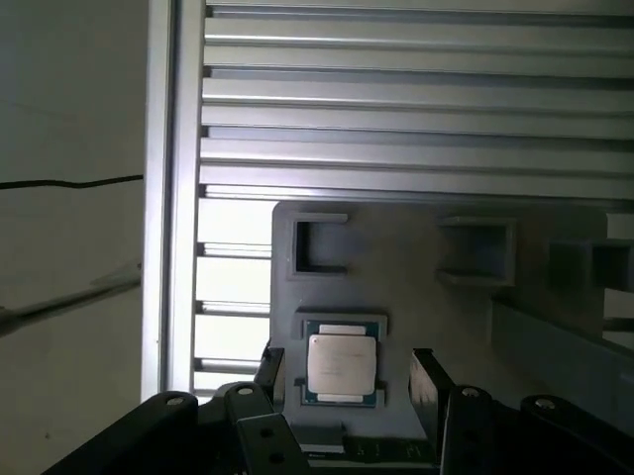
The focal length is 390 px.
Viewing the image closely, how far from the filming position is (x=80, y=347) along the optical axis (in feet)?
3.69

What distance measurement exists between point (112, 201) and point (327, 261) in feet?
3.42

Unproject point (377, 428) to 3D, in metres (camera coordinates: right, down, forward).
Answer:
(0.040, 0.124, 0.259)

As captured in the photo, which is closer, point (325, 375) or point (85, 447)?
point (85, 447)

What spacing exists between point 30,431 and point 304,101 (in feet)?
4.53

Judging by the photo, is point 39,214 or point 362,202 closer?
point 362,202

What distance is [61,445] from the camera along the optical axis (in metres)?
1.14

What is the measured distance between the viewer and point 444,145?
0.26m

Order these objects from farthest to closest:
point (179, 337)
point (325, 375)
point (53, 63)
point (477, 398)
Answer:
1. point (53, 63)
2. point (179, 337)
3. point (325, 375)
4. point (477, 398)

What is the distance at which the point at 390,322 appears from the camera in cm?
25.6

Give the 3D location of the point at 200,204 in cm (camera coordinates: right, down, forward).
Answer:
(-7.9, -2.6, 26.4)

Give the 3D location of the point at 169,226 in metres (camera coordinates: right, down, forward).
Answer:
(-0.102, -0.011, 0.270)

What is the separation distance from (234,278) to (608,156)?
26.1 centimetres

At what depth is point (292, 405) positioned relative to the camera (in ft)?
0.83

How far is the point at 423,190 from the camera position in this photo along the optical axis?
0.26 m

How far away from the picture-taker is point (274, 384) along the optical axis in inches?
4.77

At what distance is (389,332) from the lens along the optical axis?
0.842 ft

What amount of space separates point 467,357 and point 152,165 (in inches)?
9.67

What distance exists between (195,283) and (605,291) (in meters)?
0.28

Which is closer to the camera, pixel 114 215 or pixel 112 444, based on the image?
pixel 112 444

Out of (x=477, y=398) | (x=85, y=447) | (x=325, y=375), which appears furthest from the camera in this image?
(x=325, y=375)

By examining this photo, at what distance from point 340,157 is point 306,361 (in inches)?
5.29

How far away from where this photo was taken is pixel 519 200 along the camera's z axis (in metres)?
0.26
